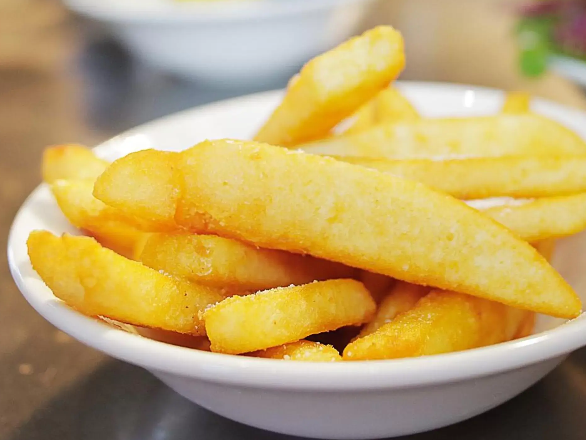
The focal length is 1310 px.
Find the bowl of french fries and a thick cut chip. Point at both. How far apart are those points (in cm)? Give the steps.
Bowl of french fries: at (355, 243), depth ~ 27.9 cm
Thick cut chip: at (338, 219), depth ~ 27.8 cm
Difference across the image ~ 0.6 cm
Depth difference = 27.9 - 27.8 = 0.1 cm
Straight-line distance = sqrt(difference across the image**2 + depth difference**2) = sqrt(0.6**2 + 0.1**2) = 0.6 cm
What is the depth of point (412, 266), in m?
0.280
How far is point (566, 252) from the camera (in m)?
0.352
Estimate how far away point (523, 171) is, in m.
0.312
